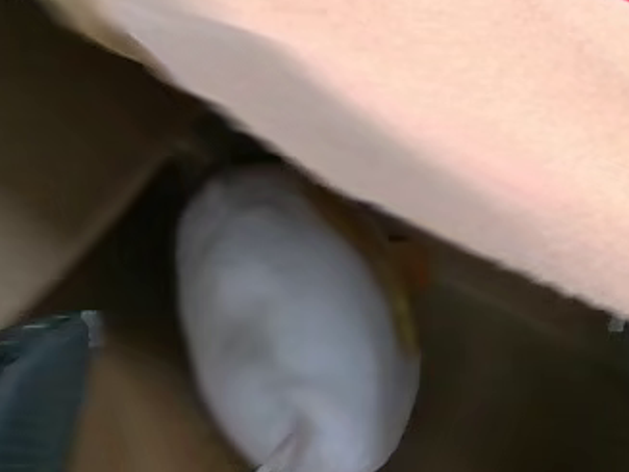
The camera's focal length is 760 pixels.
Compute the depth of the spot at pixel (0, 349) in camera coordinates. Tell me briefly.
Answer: About 78 millimetres from the camera.
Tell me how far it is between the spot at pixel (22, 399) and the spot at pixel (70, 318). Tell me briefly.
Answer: 20 millimetres
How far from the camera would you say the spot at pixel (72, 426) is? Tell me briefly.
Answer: It's about 90 millimetres away.
